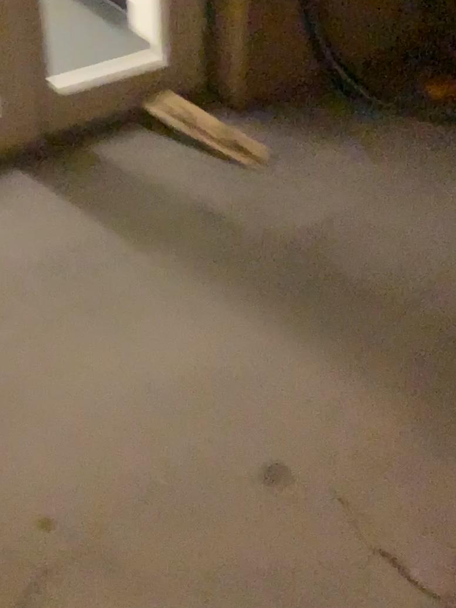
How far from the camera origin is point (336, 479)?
66.3 inches

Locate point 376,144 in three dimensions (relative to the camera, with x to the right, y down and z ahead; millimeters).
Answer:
(407, -442, 2640)

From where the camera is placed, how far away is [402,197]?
7.99ft

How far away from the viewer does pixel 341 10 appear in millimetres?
2693

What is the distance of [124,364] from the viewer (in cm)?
190

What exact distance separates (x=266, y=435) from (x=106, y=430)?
30 cm

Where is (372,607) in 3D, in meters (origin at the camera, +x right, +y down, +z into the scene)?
(0.23, 0.48, 1.51)

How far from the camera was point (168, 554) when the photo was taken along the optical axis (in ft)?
5.16

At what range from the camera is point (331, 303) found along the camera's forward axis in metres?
2.09

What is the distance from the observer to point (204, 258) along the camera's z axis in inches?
85.8

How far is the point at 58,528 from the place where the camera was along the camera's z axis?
5.27 ft

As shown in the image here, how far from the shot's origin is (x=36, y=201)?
7.51 ft

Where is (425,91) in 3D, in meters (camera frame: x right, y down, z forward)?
(0.55, -0.60, 2.71)

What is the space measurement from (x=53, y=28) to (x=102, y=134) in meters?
0.89
